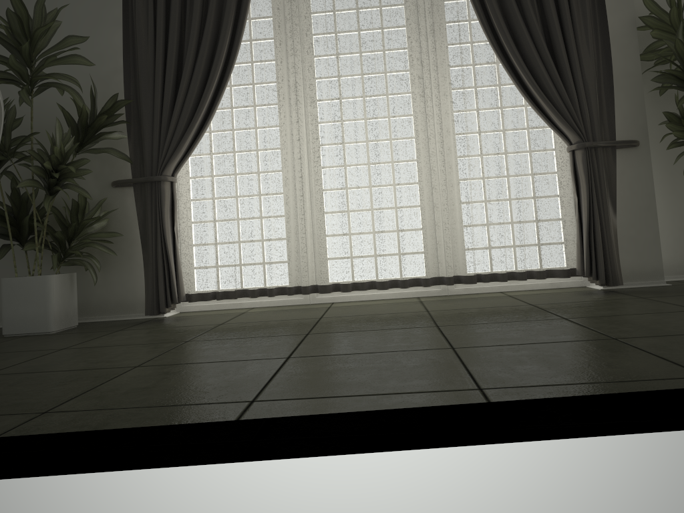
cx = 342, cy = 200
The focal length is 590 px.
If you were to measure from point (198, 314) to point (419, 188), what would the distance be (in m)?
1.78

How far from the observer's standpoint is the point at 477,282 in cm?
399

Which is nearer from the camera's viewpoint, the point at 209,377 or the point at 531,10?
the point at 209,377

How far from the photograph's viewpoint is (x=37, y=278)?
141 inches

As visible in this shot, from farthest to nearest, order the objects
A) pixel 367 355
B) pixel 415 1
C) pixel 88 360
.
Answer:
pixel 415 1 → pixel 88 360 → pixel 367 355

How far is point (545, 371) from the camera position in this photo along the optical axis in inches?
67.8

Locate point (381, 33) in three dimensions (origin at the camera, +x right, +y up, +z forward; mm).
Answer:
(278, 1167, 4122)

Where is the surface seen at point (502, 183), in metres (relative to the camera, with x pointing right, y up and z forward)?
(1.07, 0.12, 3.93)

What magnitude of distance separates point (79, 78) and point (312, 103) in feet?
5.66

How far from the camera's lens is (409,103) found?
4.09 meters

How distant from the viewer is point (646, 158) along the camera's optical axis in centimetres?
397

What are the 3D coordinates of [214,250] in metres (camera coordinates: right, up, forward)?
(-0.87, -0.34, 4.05)

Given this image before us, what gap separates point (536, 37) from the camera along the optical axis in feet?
12.5

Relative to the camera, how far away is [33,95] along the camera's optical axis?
3.61 metres

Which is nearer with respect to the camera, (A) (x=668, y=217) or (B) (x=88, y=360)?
(B) (x=88, y=360)

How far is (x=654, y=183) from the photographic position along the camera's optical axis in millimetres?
4249

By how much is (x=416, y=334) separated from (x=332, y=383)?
89 cm

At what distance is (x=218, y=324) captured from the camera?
3454mm

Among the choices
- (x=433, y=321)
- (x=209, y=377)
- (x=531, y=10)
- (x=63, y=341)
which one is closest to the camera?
(x=209, y=377)

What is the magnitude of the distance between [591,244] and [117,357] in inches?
108

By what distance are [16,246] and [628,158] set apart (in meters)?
4.32

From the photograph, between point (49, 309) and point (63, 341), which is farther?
point (49, 309)

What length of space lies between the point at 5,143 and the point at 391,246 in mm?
2492
